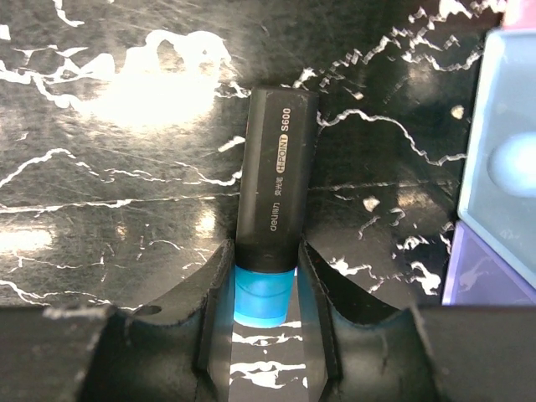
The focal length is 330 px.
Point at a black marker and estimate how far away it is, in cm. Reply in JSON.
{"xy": [281, 121], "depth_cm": 11.8}
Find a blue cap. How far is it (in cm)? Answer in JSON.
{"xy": [263, 293], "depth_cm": 14.0}
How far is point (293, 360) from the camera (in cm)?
18.7
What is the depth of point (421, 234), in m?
0.151
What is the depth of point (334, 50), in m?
0.117
